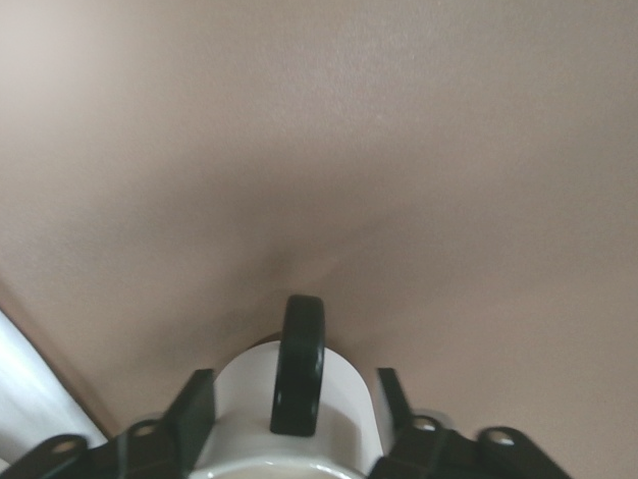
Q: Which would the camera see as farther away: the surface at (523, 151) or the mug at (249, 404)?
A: The surface at (523, 151) is the more distant one.
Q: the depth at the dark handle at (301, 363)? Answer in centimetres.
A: Somewhere near 12.6 centimetres.
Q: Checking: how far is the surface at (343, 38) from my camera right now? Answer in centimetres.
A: Roughly 17.0 centimetres from the viewpoint.
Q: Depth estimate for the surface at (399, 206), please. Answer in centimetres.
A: I'd say 18.9 centimetres.
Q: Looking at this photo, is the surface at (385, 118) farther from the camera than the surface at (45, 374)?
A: No
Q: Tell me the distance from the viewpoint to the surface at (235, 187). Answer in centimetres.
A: Depth: 18.6 centimetres.
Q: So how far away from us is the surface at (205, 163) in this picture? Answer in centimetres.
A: 18.3 centimetres.
